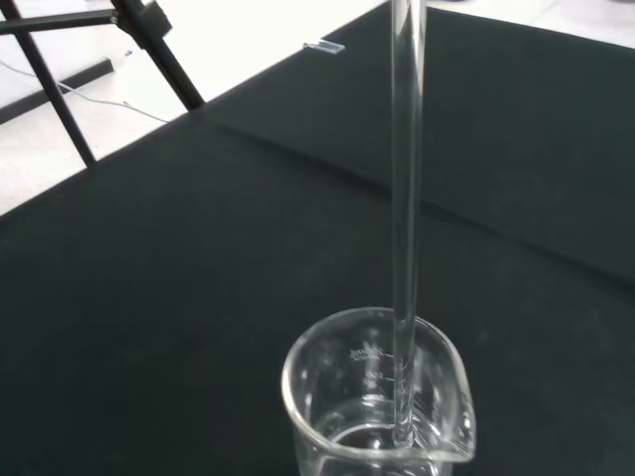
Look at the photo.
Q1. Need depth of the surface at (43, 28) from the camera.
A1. Roughly 22.9 inches from the viewpoint.

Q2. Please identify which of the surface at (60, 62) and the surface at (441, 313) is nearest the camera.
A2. The surface at (441, 313) sits closer.

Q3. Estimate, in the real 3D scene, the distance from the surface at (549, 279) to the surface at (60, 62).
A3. Straight line: 83.8 inches.

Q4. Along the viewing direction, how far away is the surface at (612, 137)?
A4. That's 19.6 inches.

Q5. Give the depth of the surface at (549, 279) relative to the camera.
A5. 15.1 inches, roughly.

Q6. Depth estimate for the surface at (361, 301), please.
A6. Close to 14.9 inches.

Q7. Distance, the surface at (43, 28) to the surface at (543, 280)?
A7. roughly 19.9 inches

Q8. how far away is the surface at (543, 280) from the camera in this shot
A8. About 15.1 inches.

